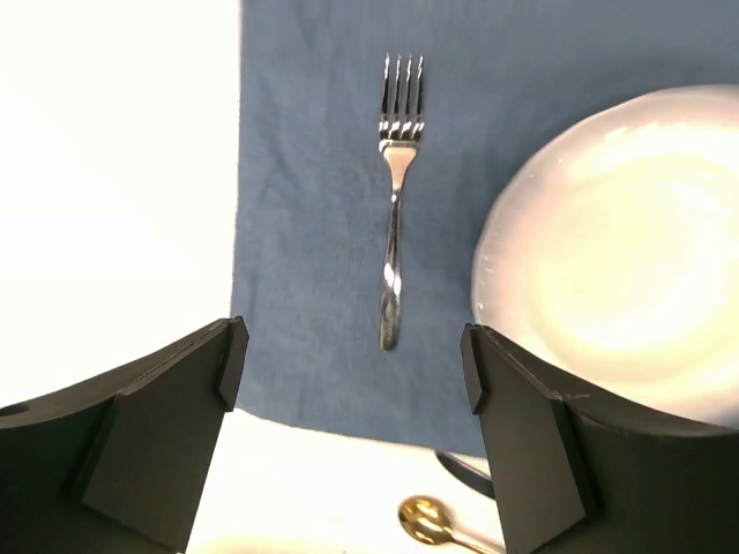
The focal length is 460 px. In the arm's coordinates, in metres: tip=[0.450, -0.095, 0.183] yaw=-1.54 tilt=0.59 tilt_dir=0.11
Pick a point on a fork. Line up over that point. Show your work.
Fork: pixel (398, 137)
Going straight down, the gripper lands at: (375, 237)
Gap right in the image ≈ 0.014 m
Gap up in the image ≈ 0.064 m
Image right, in the arm's axes = (cos(yaw), sin(yaw)) = (cos(-1.54), sin(-1.54)) = (0.031, -1.000)
Image up, in the arm's axes = (-sin(yaw), cos(yaw)) = (1.000, 0.031)
Move = gap right · image right + gap up · image up = 0.014 · (0.031, -1.000) + 0.064 · (1.000, 0.031) = (0.064, -0.012) m
Goal = tip + move = (0.450, -0.095) + (0.064, -0.012) = (0.514, -0.107) m
Distance to move = √(0.064² + (-0.012)²) = 0.065 m
Lined up before the move (within 0.02 m)? 0.065 ≥ 0.02, so no
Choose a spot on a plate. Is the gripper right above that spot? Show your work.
Plate: pixel (606, 268)
Going straight down, the gripper lands at: (375, 237)
Gap right in the image ≈ 0.151 m
Gap up in the image ≈ -0.017 m
Image right, in the arm's axes = (cos(yaw), sin(yaw)) = (cos(-1.54), sin(-1.54)) = (0.031, -1.000)
Image up, in the arm's axes = (-sin(yaw), cos(yaw)) = (1.000, 0.031)
Move = gap right · image right + gap up · image up = 0.151 · (0.031, -1.000) + (-0.017) · (1.000, 0.031) = (-0.012, -0.152) m
Goal = tip + move = (0.450, -0.095) + (-0.012, -0.152) = (0.438, -0.247) m
Distance to move = √((-0.012)² + (-0.152)²) = 0.152 m
Lined up (within 0.02 m)? 0.152 ≥ 0.02, so no
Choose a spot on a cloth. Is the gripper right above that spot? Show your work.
Cloth: pixel (516, 69)
Going straight down, the gripper lands at: (375, 237)
Gap right in the image ≈ 0.082 m
Gap up in the image ≈ 0.102 m
Image right, in the arm's axes = (cos(yaw), sin(yaw)) = (cos(-1.54), sin(-1.54)) = (0.031, -1.000)
Image up, in the arm's axes = (-sin(yaw), cos(yaw)) = (1.000, 0.031)
Move = gap right · image right + gap up · image up = 0.082 · (0.031, -1.000) + 0.102 · (1.000, 0.031) = (0.105, -0.079) m
Goal = tip + move = (0.450, -0.095) + (0.105, -0.079) = (0.555, -0.174) m
Distance to move = √(0.105² + (-0.079)²) = 0.131 m
Lined up (within 0.02 m)? 0.131 ≥ 0.02, so no
